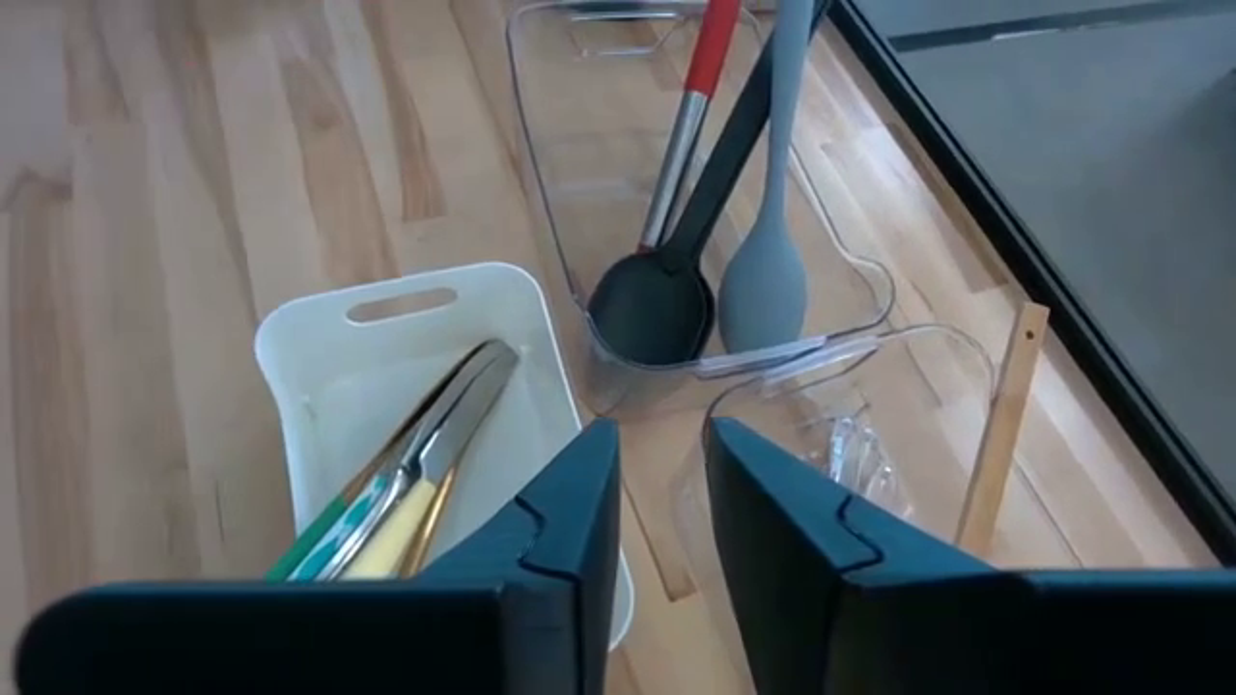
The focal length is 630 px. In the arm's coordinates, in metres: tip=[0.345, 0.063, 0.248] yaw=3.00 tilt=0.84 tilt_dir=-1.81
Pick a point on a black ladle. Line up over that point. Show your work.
Black ladle: at (655, 311)
Spot straight below the gripper: (586, 597)
Gap right in the picture ≈ 0.036 m
Gap up in the picture ≈ 0.158 m
Picture right, in the arm's axes = (cos(yaw), sin(yaw)) = (cos(3.00), sin(3.00)) = (-0.990, 0.141)
Picture up, in the arm's axes = (-sin(yaw), cos(yaw)) = (-0.141, -0.990)
Move = gap right × picture right + gap up × picture up = 0.036 × (-0.990, 0.141) + 0.158 × (-0.141, -0.990) = (-0.058, -0.151) m
Target = tip + move = (0.345, 0.063) + (-0.058, -0.151) = (0.287, -0.088) m
Length of the move = √((-0.058)² + (-0.151)²) = 0.162 m
Lined up before the move (within 0.02 m)? 0.162 ≥ 0.02, so no
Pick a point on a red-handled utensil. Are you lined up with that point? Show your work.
Red-handled utensil: at (700, 80)
Spot straight below the gripper: (586, 597)
Gap right in the picture ≈ 0.060 m
Gap up in the picture ≈ 0.299 m
Picture right, in the arm's axes = (cos(yaw), sin(yaw)) = (cos(3.00), sin(3.00)) = (-0.990, 0.141)
Picture up, in the arm's axes = (-sin(yaw), cos(yaw)) = (-0.141, -0.990)
Move = gap right × picture right + gap up × picture up = 0.060 × (-0.990, 0.141) + 0.299 × (-0.141, -0.990) = (-0.102, -0.288) m
Target = tip + move = (0.345, 0.063) + (-0.102, -0.288) = (0.243, -0.225) m
Length of the move = √((-0.102)² + (-0.288)²) = 0.306 m
Lined up (within 0.02 m)? 0.306 ≥ 0.02, so no
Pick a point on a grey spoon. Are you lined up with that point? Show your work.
Grey spoon: at (771, 290)
Spot straight below the gripper: (586, 597)
Gap right in the picture ≈ 0.109 m
Gap up in the picture ≈ 0.175 m
Picture right, in the arm's axes = (cos(yaw), sin(yaw)) = (cos(3.00), sin(3.00)) = (-0.990, 0.141)
Picture up, in the arm's axes = (-sin(yaw), cos(yaw)) = (-0.141, -0.990)
Move = gap right × picture right + gap up × picture up = 0.109 × (-0.990, 0.141) + 0.175 × (-0.141, -0.990) = (-0.133, -0.158) m
Target = tip + move = (0.345, 0.063) + (-0.133, -0.158) = (0.212, -0.095) m
Length of the move = √((-0.133)² + (-0.158)²) = 0.207 m
Lined up (within 0.02 m)? 0.207 ≥ 0.02, so no
